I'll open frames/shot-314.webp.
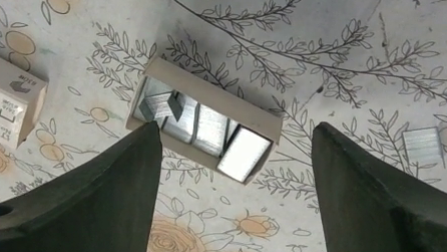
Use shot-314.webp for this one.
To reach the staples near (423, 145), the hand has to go right.
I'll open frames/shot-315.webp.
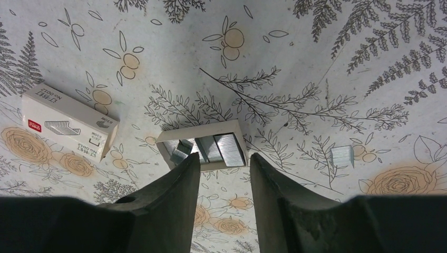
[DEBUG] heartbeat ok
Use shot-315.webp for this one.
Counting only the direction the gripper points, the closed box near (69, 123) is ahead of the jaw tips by 1.3 centimetres.
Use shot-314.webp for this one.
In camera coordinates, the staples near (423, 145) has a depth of 16.2 centimetres.
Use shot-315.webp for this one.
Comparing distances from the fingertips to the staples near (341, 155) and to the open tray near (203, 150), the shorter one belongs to the open tray.
